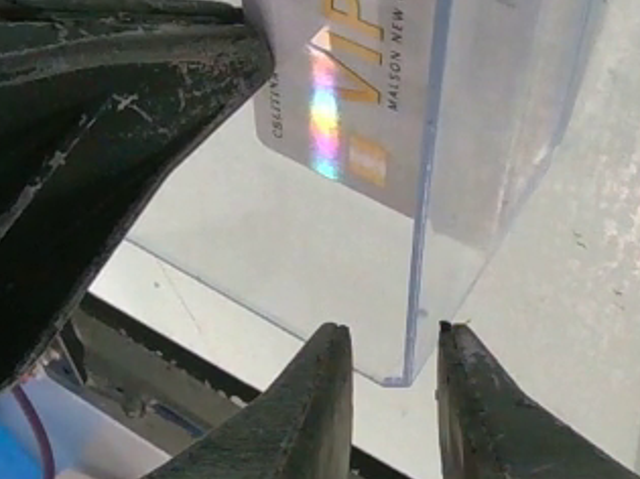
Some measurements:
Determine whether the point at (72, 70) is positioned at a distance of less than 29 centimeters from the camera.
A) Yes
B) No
A

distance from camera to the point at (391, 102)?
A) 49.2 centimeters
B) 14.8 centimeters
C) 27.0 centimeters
B

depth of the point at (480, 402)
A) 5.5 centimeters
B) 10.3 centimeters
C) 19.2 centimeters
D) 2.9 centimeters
B

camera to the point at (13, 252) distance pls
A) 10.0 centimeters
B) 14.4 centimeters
B

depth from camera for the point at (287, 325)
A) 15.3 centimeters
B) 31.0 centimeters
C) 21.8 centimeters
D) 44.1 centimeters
B

